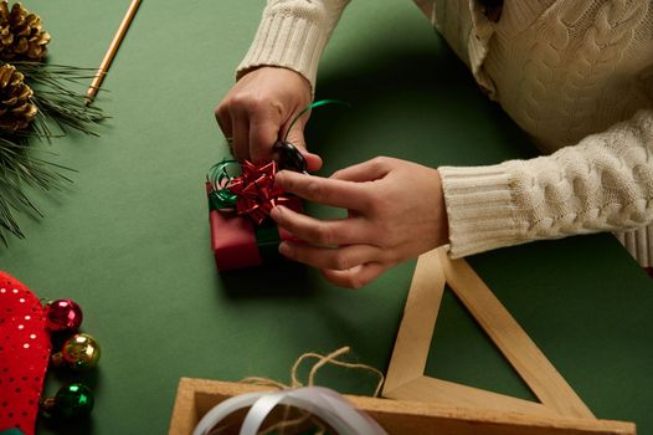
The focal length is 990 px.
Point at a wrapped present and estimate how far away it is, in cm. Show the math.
Position in the image: (246, 214)
Edges: (245, 160), (246, 266)
Size in the image = sqrt((246 - 245)**2 + (266 - 160)**2) = 106 px
Real size ~ 10.3 cm
Distance = focal length * real size / size in the image = 990 * 10.3 / 106 = 96.2 cm
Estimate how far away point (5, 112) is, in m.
1.075
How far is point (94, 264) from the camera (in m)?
0.998
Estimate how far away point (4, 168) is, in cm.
106.2
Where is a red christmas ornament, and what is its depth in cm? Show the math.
Position in the image: (63, 316)
Edges: (45, 313), (82, 318)
Size in the image = sqrt((82 - 45)**2 + (318 - 313)**2) = 37 px
Real size ~ 3.6 cm
Distance = focal length * real size / size in the image = 990 * 3.6 / 37 = 96.3 cm
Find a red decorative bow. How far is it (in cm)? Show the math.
Position in the image: (257, 190)
Edges: (255, 163), (258, 224)
Size in the image = sqrt((258 - 255)**2 + (224 - 163)**2) = 61 px
Real size ~ 5.9 cm
Distance = focal length * real size / size in the image = 990 * 5.9 / 61 = 95.8 cm
